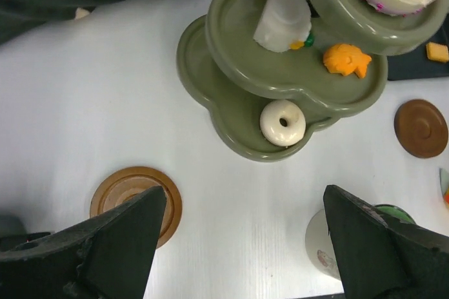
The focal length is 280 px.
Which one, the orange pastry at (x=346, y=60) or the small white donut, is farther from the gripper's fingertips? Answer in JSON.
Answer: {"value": "small white donut"}
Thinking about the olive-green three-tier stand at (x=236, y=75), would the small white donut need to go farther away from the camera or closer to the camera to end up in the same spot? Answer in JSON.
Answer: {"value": "closer"}
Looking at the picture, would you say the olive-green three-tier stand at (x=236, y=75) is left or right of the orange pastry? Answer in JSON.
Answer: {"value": "left"}
